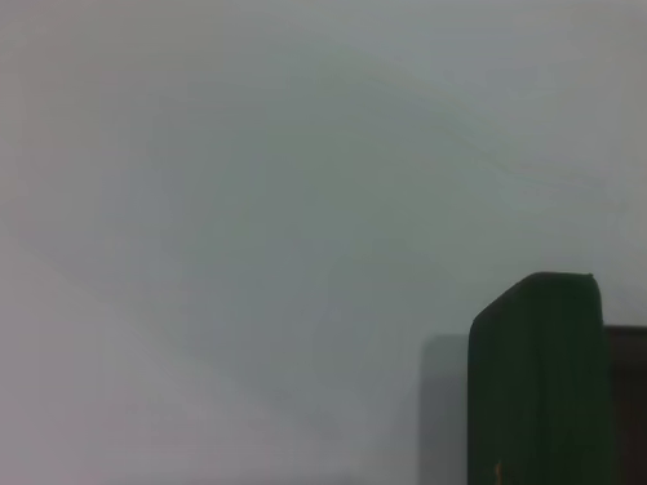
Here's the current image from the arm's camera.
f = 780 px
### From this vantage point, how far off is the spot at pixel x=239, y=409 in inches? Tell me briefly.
Its depth is about 11 in.

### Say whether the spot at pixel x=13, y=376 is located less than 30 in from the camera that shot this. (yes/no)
Yes.

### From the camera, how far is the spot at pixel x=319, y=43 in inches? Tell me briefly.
Approximately 12 in.

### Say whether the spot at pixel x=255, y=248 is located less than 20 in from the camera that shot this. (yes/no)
Yes.

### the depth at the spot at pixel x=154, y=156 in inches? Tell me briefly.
The camera is 12 in from the spot at pixel x=154, y=156.

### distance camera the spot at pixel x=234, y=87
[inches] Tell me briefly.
Around 12 in.

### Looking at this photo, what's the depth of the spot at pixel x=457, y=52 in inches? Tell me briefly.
It's about 12 in away.

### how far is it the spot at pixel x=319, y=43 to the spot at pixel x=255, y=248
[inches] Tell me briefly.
That's roughly 3 in.

